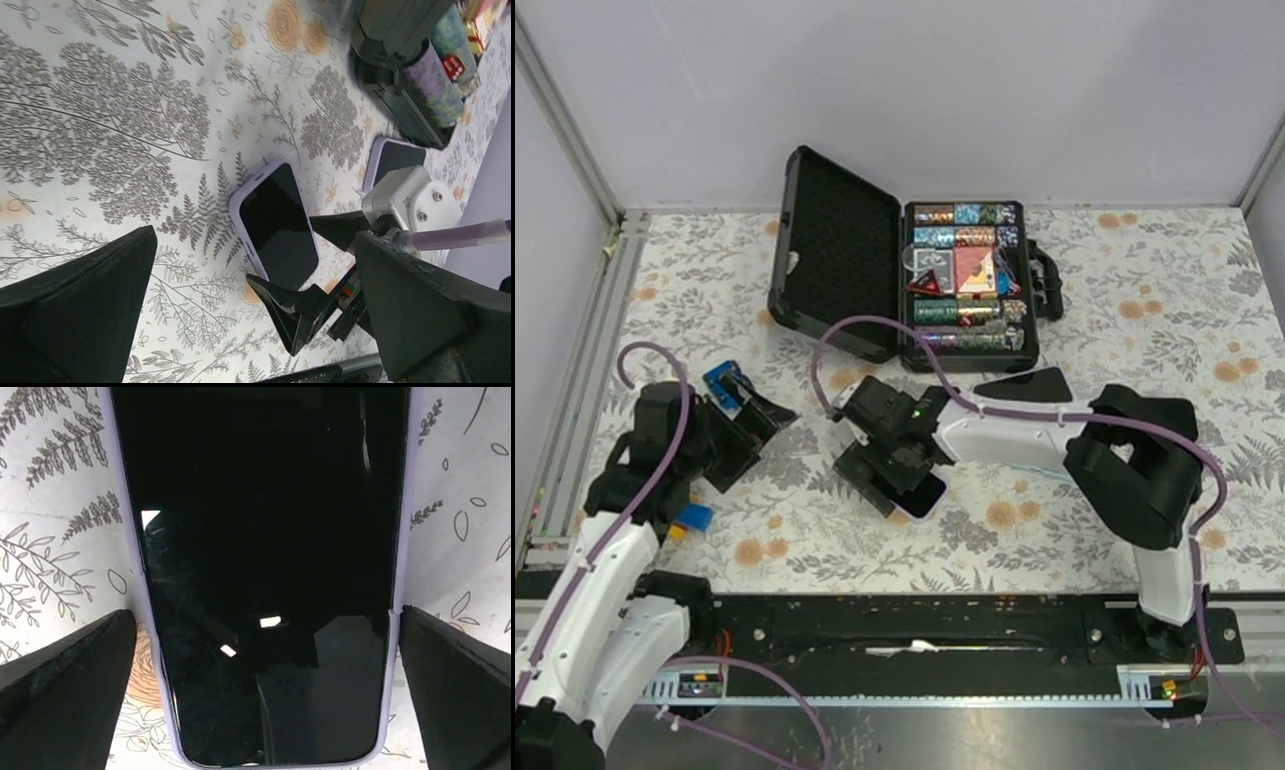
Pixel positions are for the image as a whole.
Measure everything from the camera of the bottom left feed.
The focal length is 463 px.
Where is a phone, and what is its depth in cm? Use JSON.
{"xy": [259, 533], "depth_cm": 12.6}
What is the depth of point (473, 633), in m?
0.155
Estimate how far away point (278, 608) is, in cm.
13.7
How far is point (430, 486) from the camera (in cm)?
13.0
